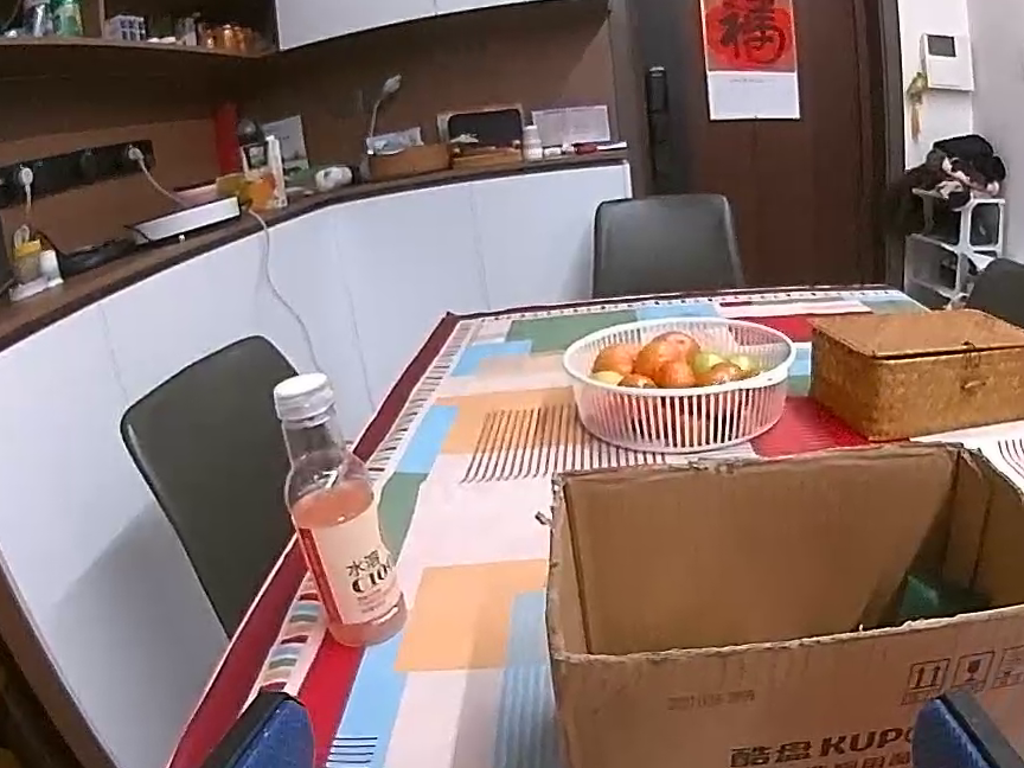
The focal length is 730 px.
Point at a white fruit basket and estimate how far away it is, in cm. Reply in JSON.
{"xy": [657, 420], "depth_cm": 71.4}
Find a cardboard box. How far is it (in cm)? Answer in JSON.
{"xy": [729, 709], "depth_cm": 26.6}
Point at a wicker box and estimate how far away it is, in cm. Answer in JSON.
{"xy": [907, 372], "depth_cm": 69.0}
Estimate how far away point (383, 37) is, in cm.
189.3
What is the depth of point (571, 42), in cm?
202.0
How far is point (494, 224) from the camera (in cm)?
202.4
